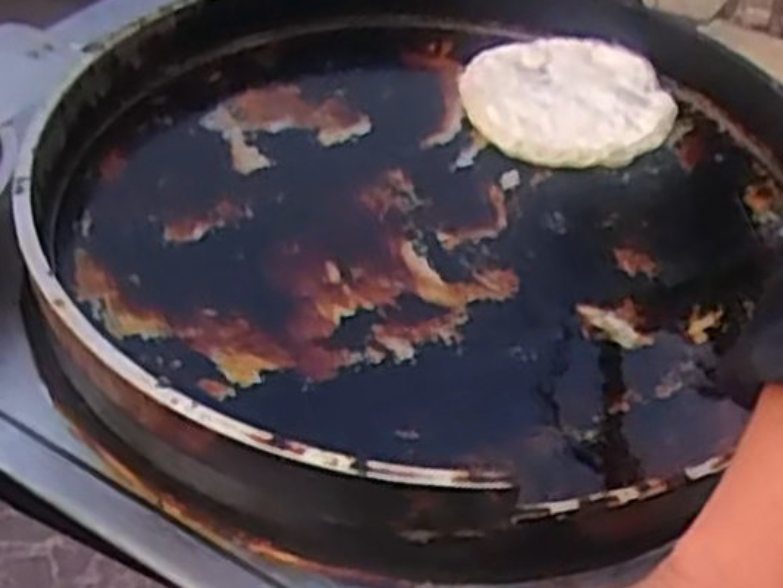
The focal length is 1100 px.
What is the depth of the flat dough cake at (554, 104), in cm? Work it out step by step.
Endpoints: (461, 105), (678, 106)
Real size ~ 16.9 cm
Apparent size = sqrt((678 - 461)**2 + (106 - 105)**2) = 217 px
Distance = focal length * real size / apparent size = 1100 * 16.9 / 217 = 85.7 cm
